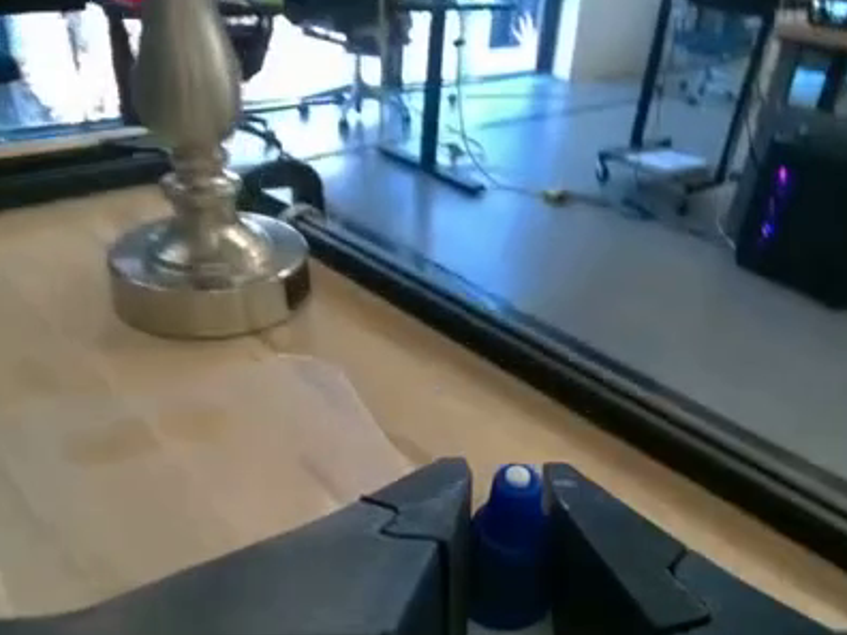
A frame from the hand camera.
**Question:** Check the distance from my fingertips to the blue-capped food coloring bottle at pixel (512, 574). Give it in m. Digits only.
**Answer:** 0.018

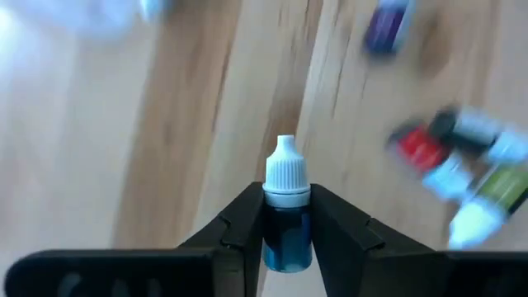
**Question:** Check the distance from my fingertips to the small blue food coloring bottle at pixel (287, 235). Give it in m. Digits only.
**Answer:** 0.020

